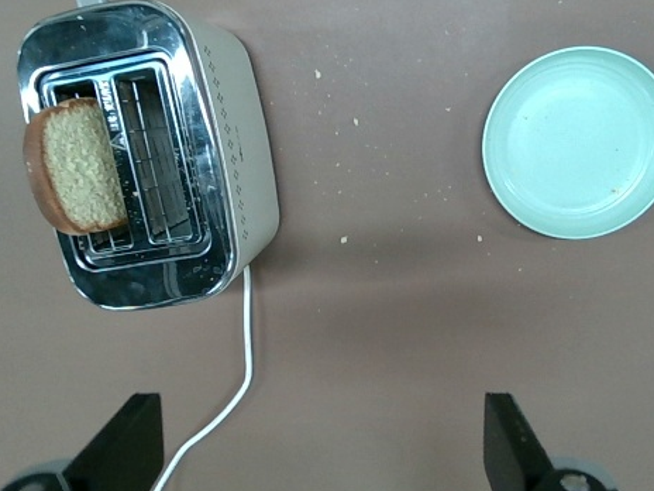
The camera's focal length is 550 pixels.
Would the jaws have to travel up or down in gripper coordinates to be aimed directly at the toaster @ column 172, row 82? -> The gripper should go up.
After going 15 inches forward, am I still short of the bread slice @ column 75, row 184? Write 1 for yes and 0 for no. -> 0
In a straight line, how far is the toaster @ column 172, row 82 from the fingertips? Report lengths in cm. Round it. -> approx 33 centimetres
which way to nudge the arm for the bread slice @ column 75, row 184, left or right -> Hmm, left.
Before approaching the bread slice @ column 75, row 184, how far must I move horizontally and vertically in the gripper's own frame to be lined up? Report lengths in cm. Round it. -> You'd move 21 centimetres left and 5 centimetres up.
